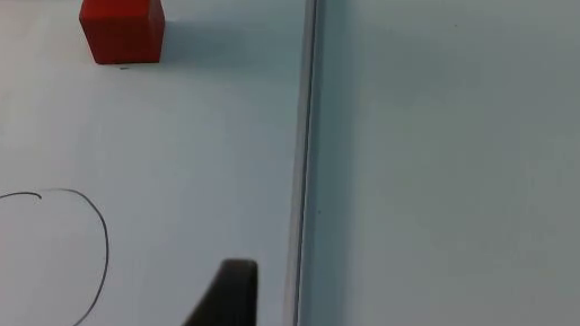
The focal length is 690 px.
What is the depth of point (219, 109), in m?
0.508
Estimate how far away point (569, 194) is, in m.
0.443
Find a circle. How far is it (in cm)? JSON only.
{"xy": [9, 276], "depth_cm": 42.9}
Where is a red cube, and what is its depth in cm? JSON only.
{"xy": [122, 17], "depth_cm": 50.3}
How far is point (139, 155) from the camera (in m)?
0.484
